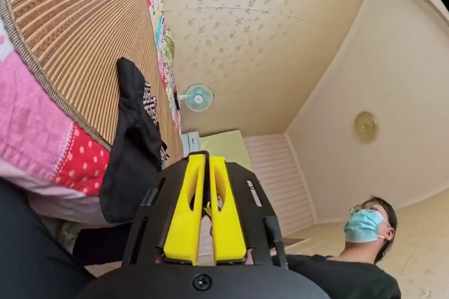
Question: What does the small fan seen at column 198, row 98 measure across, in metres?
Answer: I'd estimate 0.37 m.

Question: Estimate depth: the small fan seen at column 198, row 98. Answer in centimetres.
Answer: Looks like 189 cm.

